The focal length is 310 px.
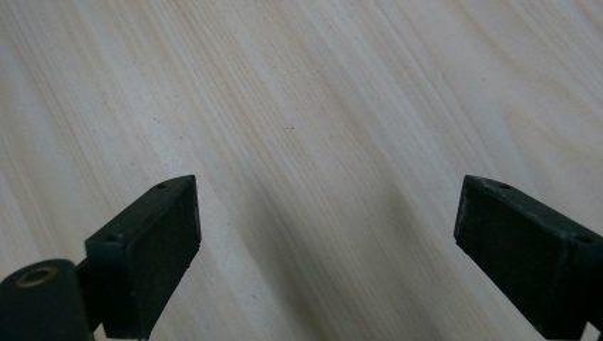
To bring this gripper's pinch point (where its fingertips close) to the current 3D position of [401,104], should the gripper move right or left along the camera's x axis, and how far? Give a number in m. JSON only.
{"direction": "right", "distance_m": 0.033}

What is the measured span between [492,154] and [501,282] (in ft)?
0.211

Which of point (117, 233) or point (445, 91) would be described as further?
point (445, 91)

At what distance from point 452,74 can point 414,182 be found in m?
0.048

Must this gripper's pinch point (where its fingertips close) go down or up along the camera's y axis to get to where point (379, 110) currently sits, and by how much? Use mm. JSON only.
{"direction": "up", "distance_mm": 32}

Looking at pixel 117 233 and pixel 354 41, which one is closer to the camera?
pixel 117 233

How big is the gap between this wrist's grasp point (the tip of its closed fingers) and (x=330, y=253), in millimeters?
29

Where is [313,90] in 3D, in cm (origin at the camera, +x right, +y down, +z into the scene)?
(0.5, -3.4, 13.1)

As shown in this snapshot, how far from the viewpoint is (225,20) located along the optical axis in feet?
0.448

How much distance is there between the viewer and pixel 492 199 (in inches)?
3.05

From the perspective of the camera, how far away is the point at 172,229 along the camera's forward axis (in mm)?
77

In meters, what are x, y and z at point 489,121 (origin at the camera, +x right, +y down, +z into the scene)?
(0.077, -0.020, 0.125)

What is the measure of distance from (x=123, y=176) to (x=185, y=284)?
53 mm

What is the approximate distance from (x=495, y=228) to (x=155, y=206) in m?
0.083

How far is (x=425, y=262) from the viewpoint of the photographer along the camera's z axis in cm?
12.1

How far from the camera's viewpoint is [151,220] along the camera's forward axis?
68mm

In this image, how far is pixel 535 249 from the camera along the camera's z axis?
0.066 m

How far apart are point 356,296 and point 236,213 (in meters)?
0.058

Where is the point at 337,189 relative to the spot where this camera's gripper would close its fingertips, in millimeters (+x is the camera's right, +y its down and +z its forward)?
(6, 1, 14)

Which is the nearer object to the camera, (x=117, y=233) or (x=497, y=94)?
(x=117, y=233)

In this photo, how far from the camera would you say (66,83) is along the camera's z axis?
13.8cm

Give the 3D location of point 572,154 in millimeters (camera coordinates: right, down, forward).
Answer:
(108, -6, 122)

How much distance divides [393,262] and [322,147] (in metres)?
0.054

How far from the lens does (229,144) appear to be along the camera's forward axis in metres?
0.131

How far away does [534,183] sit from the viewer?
0.400ft
